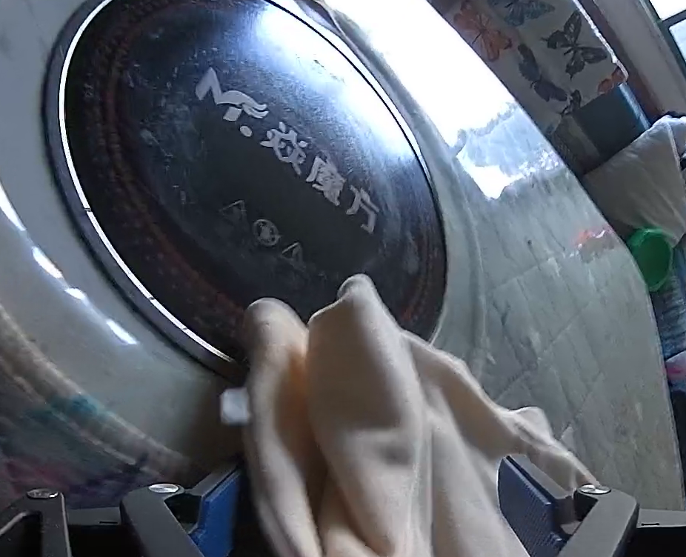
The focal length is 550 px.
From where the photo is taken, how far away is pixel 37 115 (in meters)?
0.165

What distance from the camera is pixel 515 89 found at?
175.7cm

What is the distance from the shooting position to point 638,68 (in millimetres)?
2502

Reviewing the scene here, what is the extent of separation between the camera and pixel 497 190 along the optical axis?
421 millimetres

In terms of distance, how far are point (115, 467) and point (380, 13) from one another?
1.267 ft

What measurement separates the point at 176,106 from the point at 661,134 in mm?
2321

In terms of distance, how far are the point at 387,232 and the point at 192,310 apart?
0.135m

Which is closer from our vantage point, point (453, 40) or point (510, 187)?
point (510, 187)

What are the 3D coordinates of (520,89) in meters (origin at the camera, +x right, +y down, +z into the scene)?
(0.601, -0.665, 1.762)

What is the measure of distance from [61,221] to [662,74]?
317.4 cm

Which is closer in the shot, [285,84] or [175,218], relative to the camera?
[175,218]

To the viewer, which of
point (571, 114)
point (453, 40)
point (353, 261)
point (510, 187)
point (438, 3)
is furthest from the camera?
point (571, 114)

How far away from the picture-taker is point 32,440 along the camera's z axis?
0.409ft

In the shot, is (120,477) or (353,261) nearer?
(120,477)

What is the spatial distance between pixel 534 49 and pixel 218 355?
1854mm

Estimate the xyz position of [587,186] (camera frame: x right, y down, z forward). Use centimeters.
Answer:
(98.4, -39.2, 206.1)

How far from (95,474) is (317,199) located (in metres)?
0.163

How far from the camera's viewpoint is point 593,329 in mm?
473

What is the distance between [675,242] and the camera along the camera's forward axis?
2147 mm

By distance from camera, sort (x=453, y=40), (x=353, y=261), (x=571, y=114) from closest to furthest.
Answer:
1. (x=353, y=261)
2. (x=453, y=40)
3. (x=571, y=114)

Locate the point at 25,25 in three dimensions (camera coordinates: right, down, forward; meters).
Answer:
(-0.124, -0.100, 0.171)

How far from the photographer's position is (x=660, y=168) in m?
2.002

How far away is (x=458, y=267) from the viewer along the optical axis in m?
0.330
